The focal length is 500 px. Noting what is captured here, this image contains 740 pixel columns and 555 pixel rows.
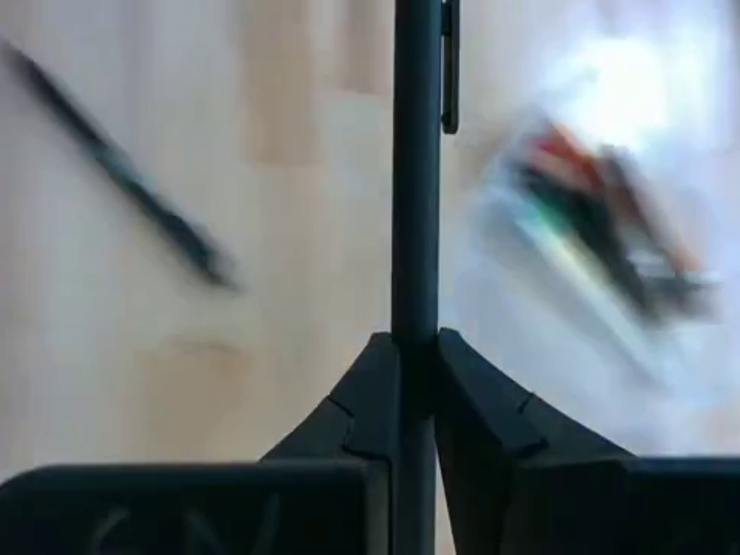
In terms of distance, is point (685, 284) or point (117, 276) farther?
point (685, 284)

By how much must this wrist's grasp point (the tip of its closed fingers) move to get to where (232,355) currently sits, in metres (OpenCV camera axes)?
(-0.078, 0.019, 0.132)

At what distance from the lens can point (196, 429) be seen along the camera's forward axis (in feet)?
0.758

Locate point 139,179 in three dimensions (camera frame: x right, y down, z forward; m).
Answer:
(-0.108, -0.046, 0.238)

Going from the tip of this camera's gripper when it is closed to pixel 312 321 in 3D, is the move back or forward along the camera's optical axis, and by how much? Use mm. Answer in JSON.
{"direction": "forward", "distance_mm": 148}

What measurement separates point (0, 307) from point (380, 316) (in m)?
0.171

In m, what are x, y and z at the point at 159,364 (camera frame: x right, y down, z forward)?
(-0.095, 0.039, 0.229)

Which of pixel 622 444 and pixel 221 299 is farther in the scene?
pixel 622 444

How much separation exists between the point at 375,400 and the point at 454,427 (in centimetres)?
1.6

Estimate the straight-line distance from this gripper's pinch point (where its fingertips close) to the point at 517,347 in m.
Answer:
0.206

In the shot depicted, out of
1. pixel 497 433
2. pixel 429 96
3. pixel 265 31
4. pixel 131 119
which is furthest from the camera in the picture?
pixel 265 31

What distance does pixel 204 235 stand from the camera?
24.5 cm

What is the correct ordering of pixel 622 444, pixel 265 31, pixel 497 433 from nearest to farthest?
pixel 497 433
pixel 265 31
pixel 622 444

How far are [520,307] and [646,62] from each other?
0.772ft

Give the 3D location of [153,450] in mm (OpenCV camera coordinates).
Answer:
(-96, 77, 223)

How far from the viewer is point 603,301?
0.328 meters

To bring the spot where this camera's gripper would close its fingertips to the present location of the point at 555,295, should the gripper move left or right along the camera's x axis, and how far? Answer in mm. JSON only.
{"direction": "right", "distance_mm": 105}

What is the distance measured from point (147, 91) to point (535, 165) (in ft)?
0.758

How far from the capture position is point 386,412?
0.070 m

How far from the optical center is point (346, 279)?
10.53 inches

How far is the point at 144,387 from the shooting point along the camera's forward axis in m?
0.226

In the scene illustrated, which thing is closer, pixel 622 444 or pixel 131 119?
pixel 131 119

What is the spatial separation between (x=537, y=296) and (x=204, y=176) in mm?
204

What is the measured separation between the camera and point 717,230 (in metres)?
0.380

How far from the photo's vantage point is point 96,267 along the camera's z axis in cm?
22.6

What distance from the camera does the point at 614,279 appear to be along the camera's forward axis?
0.334 meters

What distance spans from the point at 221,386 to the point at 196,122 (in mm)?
130
